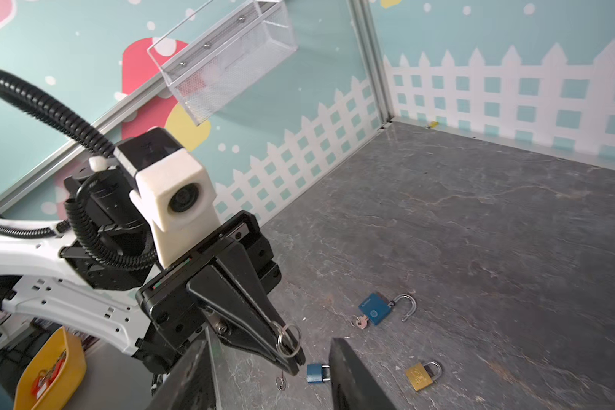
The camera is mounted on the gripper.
A tool is carried from the blue lock near x=315, y=368 straight over to the gold padlock near x=417, y=373. Does it head left or right in the picture?
(1) right
(2) left
Answer: (1) right
Is the gold padlock near x=417, y=373's pixel column index in the image lower than the blue lock near x=315, y=368's?
(1) no
(2) yes
Answer: (1) no
